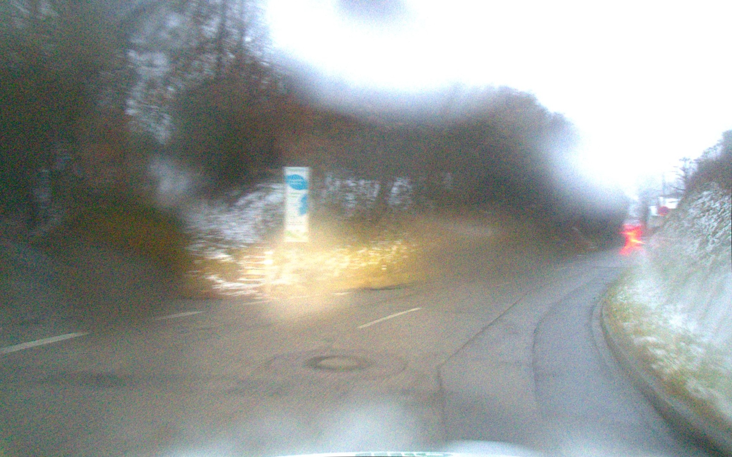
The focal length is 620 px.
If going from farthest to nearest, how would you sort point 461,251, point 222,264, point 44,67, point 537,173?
1. point 537,173
2. point 461,251
3. point 222,264
4. point 44,67

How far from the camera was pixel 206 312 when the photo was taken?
11446 millimetres

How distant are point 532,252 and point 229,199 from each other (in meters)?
20.4

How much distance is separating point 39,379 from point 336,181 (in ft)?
44.7

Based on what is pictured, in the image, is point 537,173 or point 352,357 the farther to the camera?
point 537,173

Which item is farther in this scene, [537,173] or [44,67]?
[537,173]

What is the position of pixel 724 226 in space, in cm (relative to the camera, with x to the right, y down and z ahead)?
(798, 4, 1395)

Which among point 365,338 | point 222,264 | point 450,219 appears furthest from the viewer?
point 450,219

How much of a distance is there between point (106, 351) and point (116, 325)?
6.43 ft

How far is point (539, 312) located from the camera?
11616mm

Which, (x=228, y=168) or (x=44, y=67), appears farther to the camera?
(x=228, y=168)

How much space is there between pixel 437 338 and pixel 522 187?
104 ft

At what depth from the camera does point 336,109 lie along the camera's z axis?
1841 cm

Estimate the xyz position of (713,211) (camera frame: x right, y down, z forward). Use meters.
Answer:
(9.37, -0.34, 16.87)

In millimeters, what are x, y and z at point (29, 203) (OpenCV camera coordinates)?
(-19250, -1134, 34610)

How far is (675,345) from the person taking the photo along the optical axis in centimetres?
672

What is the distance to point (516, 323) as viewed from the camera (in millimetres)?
10206

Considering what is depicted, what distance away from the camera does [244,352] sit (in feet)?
25.0

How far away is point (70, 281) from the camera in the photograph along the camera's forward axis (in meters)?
15.9

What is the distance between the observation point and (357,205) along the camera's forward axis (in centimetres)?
2058

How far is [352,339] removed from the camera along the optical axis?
8595 millimetres

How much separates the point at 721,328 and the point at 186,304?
9689 mm

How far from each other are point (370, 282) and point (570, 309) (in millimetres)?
6925
